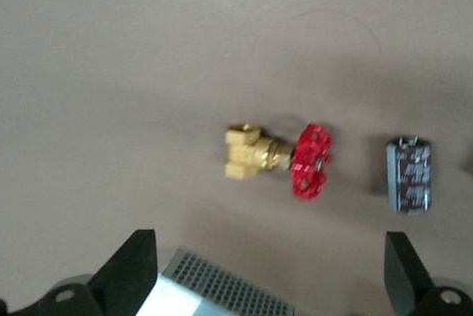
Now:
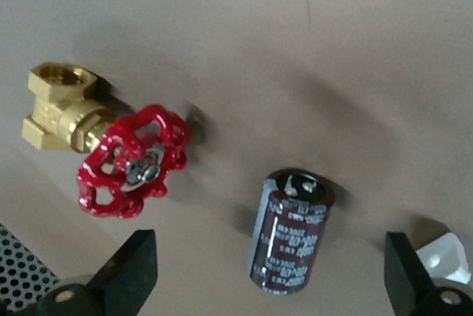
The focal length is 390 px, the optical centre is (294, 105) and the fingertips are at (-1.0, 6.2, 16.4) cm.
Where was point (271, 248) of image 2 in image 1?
[406, 183]
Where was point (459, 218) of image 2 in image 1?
out of view
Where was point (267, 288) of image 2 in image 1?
[411, 211]
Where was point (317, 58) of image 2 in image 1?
[390, 68]
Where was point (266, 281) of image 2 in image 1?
[409, 207]
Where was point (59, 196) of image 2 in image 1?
[242, 218]
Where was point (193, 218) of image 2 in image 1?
[341, 196]
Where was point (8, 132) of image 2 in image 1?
[198, 187]
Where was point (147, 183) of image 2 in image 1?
[319, 172]
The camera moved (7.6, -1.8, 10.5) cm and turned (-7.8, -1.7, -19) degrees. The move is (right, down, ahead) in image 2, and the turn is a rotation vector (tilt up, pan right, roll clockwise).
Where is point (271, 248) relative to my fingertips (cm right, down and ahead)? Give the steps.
Match in image 1: (406, 183)
Lens distortion: small
With the camera's turn undone = (406, 183) rotated by (7.8, 1.7, 19) degrees = (393, 164)
Parallax in x = 393 - 271 = 122 px
Pixels from centre = 393 - 294 = 99 px
Depth = (focal length * move right - pixels from centre * move ahead) / parallax = (390 * 7.6 - 99 * 10.5) / 122 = (2964 - 1039.5) / 122 = 1924.5 / 122 = 15.8 cm
Right of the camera = (x - centre x) * depth / focal length = (271 - 294) * 15.8 / 390 = -0.9 cm
Down from the camera = (y - centre y) * depth / focal length = (248 - 105) * 15.8 / 390 = 5.8 cm
Offset = (right, down, depth) - fingertips = (-0.9, 5.8, 15.8) - (-1.0, 6.2, 16.4) = (0.1, -0.4, -0.6) cm
Would closing now pinch that exact spot? yes
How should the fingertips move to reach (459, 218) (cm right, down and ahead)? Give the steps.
Match in image 1: out of view, so can't triangulate
Estimated depth ≈ 16.8 cm
Right of the camera = (x - centre x) * depth / focal length = (459 - 294) * 16.8 / 390 = 7.1 cm
Down from the camera = (y - centre y) * depth / focal length = (218 - 105) * 16.8 / 390 = 4.9 cm
Offset = (right, down, depth) - fingertips = (7.1, 4.9, 16.8) - (-1.0, 6.2, 16.4) = (8.1, -1.3, 0.4) cm
Would closing now pinch that exact spot? no
